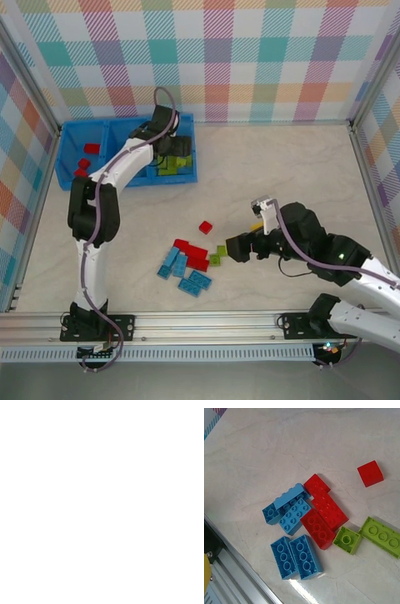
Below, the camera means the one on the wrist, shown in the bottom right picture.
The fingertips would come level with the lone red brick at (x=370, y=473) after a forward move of 22.6 cm.
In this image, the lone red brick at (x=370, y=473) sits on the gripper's right.
